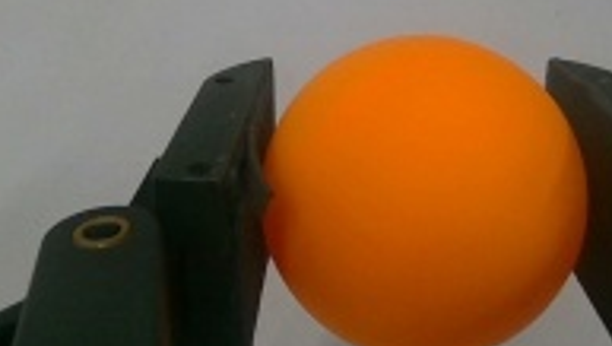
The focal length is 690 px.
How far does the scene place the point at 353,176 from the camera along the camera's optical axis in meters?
0.081

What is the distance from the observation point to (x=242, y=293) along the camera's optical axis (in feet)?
0.267

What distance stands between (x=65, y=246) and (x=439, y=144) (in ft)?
0.138

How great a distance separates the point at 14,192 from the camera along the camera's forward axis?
6.23 inches

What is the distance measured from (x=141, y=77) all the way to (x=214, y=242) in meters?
0.105

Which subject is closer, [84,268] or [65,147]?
[84,268]

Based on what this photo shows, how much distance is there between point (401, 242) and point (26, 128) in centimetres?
11.7

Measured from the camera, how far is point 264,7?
0.184m

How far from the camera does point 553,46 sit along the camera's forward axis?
186 mm

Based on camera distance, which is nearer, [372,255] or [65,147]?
[372,255]

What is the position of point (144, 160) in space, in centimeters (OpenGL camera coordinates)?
(-3.8, 0.3, -16.3)

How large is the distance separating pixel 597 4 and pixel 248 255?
0.154 metres

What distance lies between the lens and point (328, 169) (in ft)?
0.271

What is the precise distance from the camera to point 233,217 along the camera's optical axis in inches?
3.06

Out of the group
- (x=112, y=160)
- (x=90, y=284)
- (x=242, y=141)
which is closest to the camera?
(x=90, y=284)

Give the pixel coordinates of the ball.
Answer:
[426, 198]

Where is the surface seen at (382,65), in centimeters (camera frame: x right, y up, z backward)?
(1.0, 1.4, -8.7)

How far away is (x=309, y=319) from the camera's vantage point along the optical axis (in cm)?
15.1
